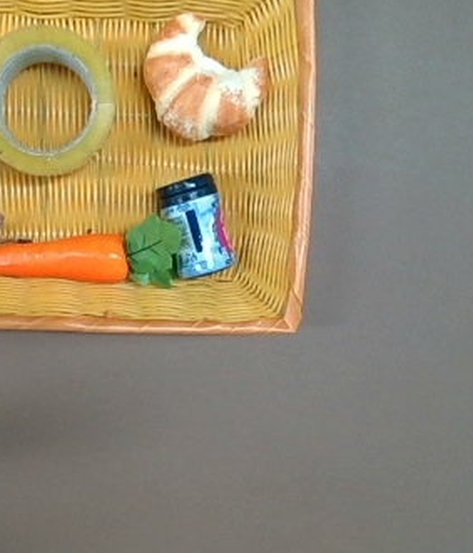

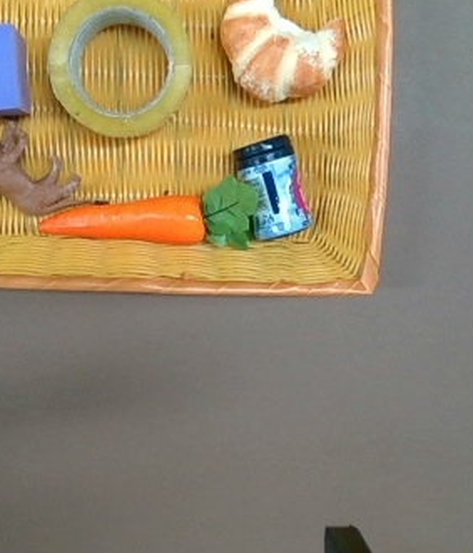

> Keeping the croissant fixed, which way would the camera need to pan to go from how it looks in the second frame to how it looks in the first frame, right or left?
right
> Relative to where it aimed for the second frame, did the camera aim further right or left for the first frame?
right
